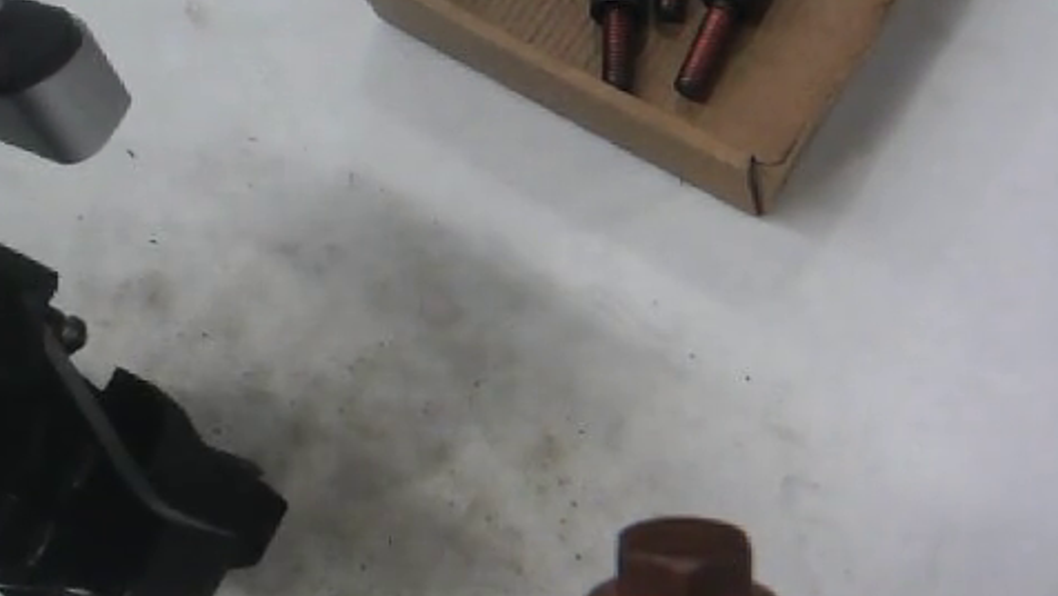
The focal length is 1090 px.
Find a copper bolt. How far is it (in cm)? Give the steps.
Location: (707, 58)
Edges: (688, 99), (730, 5)
Span in pixels = √((730 - 688)² + (99 - 5)²) = 103 px
Actual span ≈ 3.2 cm
Depth = focal length × actual span / span in pixels = 1090 × 3.2 / 103 = 33.9 cm
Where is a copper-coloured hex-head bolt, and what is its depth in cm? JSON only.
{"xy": [683, 594], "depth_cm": 10.1}
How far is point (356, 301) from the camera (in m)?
0.35
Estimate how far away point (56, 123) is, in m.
0.23
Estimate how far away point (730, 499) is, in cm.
31.9
